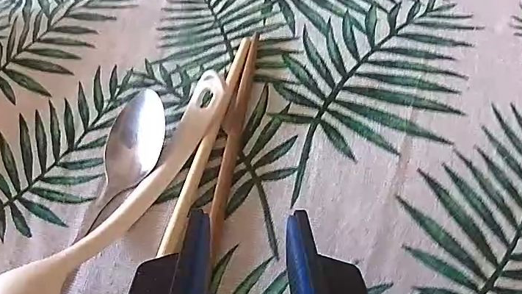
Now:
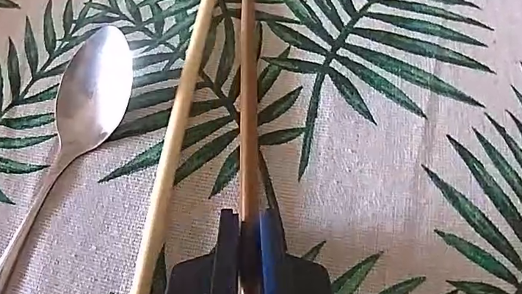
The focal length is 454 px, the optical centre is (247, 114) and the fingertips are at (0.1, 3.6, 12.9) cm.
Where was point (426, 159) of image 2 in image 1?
[399, 189]
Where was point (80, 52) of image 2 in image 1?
[123, 111]
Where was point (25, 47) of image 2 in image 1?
[78, 106]
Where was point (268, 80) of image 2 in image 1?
[271, 131]
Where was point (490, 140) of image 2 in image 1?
[457, 172]
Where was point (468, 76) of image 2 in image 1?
[441, 120]
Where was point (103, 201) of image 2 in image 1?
[139, 224]
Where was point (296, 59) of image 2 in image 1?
[295, 113]
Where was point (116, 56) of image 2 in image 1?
[152, 114]
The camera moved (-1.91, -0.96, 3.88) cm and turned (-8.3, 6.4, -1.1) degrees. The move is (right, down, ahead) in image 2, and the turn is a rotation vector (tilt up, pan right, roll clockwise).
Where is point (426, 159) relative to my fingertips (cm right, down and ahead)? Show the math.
In image 1: (399, 189)
Lens distortion: significant, but it mostly cancels in the depth
Without the rotation = (399, 189) rotated by (8.3, -6.4, 1.1) degrees = (342, 124)
Disparity in x = 342 − 426 = -84 px
Pixels from centre = 342 − 247 = 95 px
Depth = (focal length × move right − pixels from centre × move ahead) / disparity = (454 × (-1.91) − 95 × 3.88) / (-84) = (-867.14 − 368.6) / (-84) = -1235.74 / (-84) = 14.7 cm
Right of the camera ≈ 6.2 cm
Down from the camera ≈ 1.6 cm
From the fingertips = (right, down, depth) − fingertips = (6.2, 1.6, 14.7) − (0.1, 3.6, 12.9) = (6.1, -2.0, 1.8) cm
Between the fingers? no
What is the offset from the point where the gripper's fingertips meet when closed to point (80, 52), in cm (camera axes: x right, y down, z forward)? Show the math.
In image 1: (123, 111)
Lens distortion: too large to triangulate
Depth by eye ≈ 16.0 cm
Right of the camera ≈ -6.2 cm
Down from the camera ≈ -2.3 cm
From the fingertips = (right, down, depth) − fingertips = (-6.2, -2.3, 16.0) − (0.1, 3.6, 12.9) = (-6.3, -5.9, 3.1) cm
Between the fingers? no
